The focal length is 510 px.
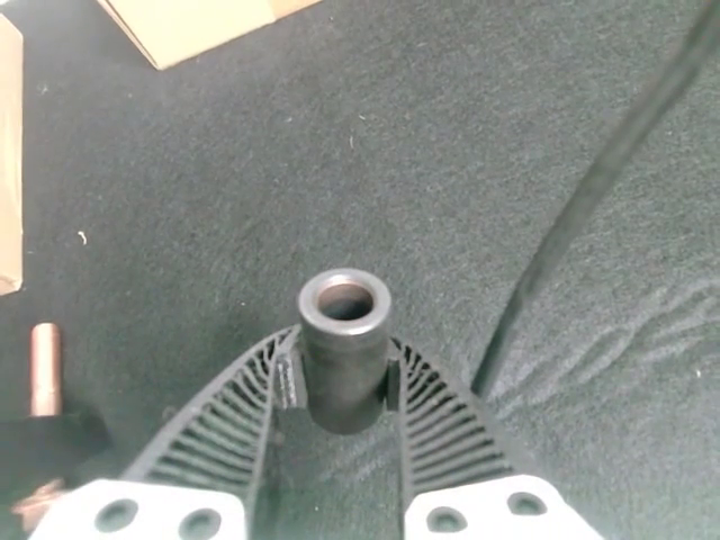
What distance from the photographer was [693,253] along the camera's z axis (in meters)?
0.165

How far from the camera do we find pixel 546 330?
6.61 inches

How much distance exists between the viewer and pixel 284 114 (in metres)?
0.215

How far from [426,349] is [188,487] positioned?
0.344ft

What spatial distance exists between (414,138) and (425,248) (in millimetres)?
46

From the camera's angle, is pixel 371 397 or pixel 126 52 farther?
pixel 126 52

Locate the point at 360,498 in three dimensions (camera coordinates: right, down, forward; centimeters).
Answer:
(0.2, 7.5, 16.4)

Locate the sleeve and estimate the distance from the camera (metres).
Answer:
[344, 361], 0.108 metres

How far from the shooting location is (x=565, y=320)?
16.7cm

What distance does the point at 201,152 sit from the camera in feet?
0.711

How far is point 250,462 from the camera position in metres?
0.086

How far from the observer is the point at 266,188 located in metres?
0.205

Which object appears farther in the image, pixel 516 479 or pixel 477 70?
pixel 477 70

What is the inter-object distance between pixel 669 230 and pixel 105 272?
0.684 feet

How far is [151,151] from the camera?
0.222 metres

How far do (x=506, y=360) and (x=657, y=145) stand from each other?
9.3cm

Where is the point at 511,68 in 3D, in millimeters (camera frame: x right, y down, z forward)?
(61, -77, 201)

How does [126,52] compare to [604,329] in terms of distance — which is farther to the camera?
[126,52]
